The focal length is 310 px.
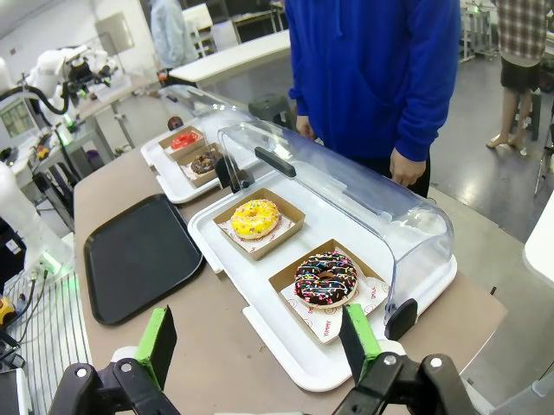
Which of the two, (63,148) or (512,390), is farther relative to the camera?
(63,148)

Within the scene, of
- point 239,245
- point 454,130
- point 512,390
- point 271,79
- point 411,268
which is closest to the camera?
point 411,268

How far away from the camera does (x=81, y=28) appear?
3.583 meters

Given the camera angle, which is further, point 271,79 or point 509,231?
point 271,79

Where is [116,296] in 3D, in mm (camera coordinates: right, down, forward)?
(-326, 168, 561)

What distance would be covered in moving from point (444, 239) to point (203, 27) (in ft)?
14.006

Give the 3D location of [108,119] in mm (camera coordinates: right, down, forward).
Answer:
(-2345, -1310, 3781)

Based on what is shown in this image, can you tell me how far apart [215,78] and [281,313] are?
1687 mm

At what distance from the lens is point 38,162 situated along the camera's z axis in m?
1.666

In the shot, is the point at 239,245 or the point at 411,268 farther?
the point at 239,245

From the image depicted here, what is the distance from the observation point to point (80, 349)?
0.632 m

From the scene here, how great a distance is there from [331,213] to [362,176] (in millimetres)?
201

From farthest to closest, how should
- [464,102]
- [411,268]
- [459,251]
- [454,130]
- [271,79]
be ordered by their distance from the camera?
[271,79] > [464,102] > [454,130] > [459,251] > [411,268]

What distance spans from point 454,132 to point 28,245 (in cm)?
273.5

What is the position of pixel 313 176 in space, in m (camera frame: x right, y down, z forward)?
(0.047, -0.048, 0.403)

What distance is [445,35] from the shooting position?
42.8 centimetres

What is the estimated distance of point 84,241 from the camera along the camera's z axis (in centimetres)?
72.6

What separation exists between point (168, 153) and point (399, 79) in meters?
0.706

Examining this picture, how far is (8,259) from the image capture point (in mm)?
1241

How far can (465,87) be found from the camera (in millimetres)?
2769

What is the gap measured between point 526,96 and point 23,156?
137.39 inches

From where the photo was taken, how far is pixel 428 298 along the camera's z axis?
1.277ft

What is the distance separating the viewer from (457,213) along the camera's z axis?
1.550 m
